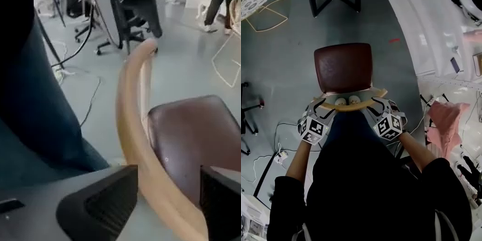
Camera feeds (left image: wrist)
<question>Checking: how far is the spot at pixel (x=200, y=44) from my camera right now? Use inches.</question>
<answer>54.5 in</answer>
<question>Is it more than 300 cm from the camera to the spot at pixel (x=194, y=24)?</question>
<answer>Nope</answer>
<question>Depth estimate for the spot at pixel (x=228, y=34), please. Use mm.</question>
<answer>1505 mm</answer>
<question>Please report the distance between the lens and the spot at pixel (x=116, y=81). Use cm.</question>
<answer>115.5 cm</answer>
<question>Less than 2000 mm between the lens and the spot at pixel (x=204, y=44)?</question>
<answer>Yep</answer>
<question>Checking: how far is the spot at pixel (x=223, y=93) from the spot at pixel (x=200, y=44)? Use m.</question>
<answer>0.881 m</answer>
